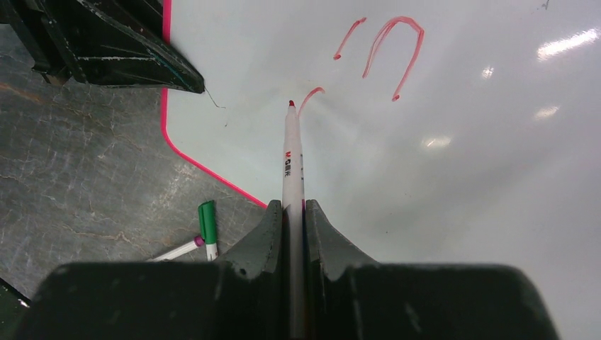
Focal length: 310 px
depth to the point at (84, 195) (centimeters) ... 30.6
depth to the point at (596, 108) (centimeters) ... 14.0
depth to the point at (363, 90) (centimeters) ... 18.0
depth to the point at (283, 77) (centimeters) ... 19.6
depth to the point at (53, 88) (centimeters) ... 30.2
